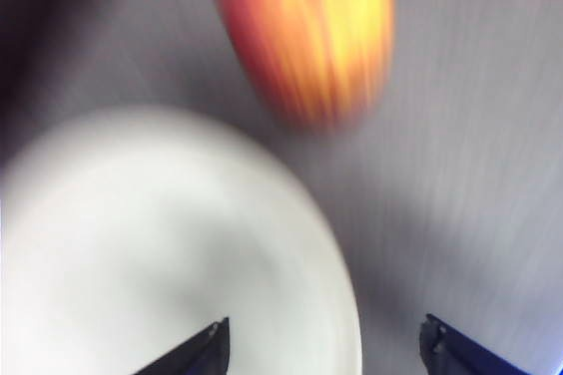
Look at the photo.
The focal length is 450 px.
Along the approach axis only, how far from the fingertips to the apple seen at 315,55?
About 3.2 inches, forward only.
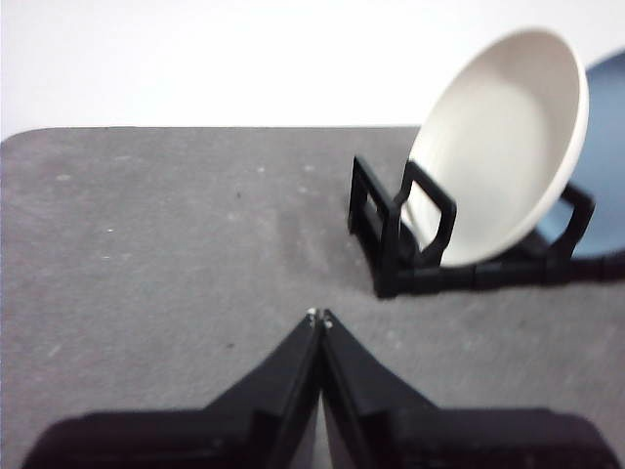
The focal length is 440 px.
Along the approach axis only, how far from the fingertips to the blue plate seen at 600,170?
About 11.6 inches, forward only.
